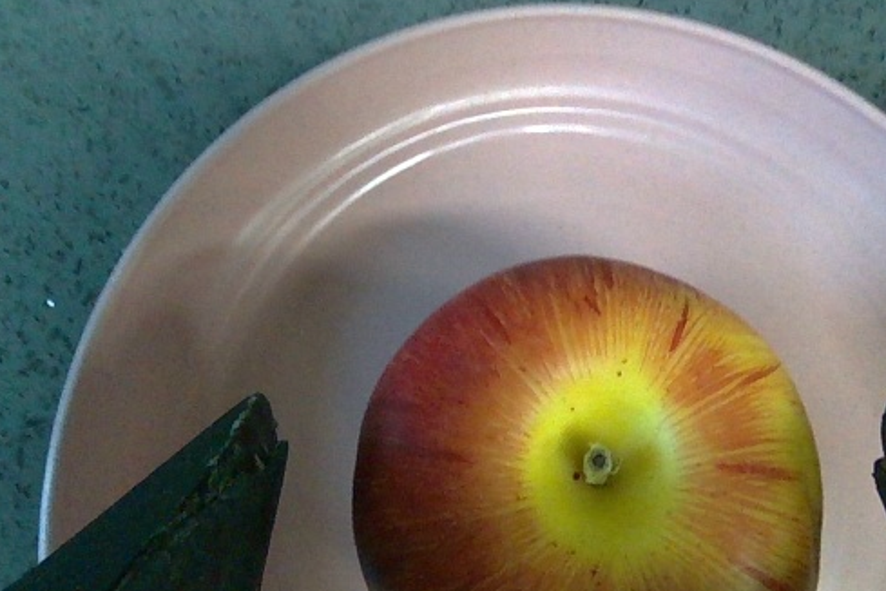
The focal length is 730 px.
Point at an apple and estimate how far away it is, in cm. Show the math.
Pixel: (587, 472)
Endpoints: (356, 465), (818, 465)
Apparent size = 818 - 356 = 462 px
Real size ≈ 6.4 cm
Depth = focal length × real size / apparent size = 730 × 6.4 / 462 = 10.1 cm
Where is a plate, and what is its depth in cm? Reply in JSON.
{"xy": [471, 145], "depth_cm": 18.1}
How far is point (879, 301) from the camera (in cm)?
16.8
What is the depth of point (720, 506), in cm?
9.2
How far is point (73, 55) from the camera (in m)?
0.203
